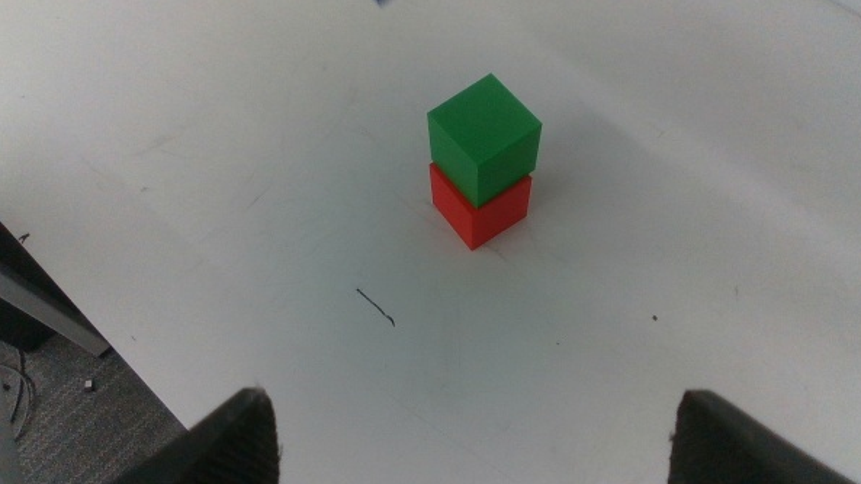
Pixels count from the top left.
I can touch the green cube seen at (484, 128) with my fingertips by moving 19 mm right, 13 mm up and 287 mm forward.
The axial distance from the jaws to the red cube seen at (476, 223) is 315 mm.
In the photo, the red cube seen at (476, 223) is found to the right of the gripper.
